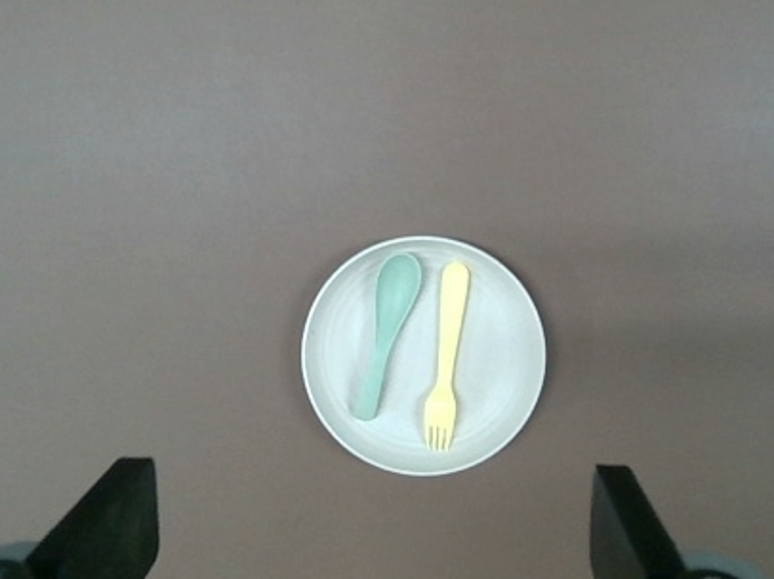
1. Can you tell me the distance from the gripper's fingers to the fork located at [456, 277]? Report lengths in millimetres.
approx 449 mm
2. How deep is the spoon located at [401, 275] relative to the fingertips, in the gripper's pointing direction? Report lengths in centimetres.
Estimated 44.3 cm.
